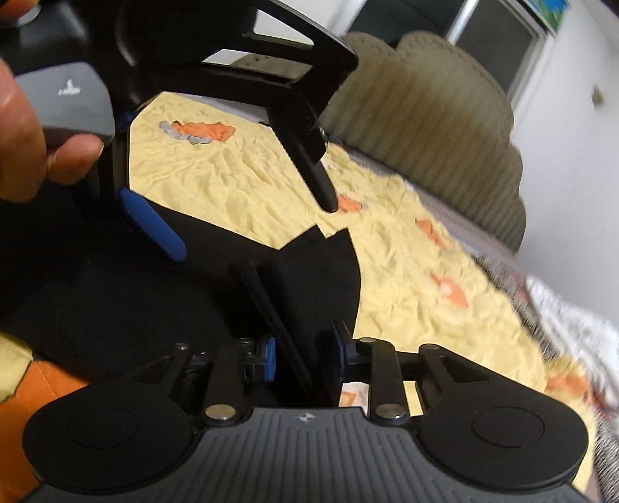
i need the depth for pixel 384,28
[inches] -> About 42.4 inches.
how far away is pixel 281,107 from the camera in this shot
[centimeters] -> Looks like 10.2 centimeters.
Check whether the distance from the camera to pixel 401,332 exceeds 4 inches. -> yes
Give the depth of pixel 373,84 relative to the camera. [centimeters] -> The camera is 114.6 centimeters from pixel 373,84.
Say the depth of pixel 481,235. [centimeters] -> It's roughly 135.6 centimeters from the lens.
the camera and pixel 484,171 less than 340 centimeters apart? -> yes
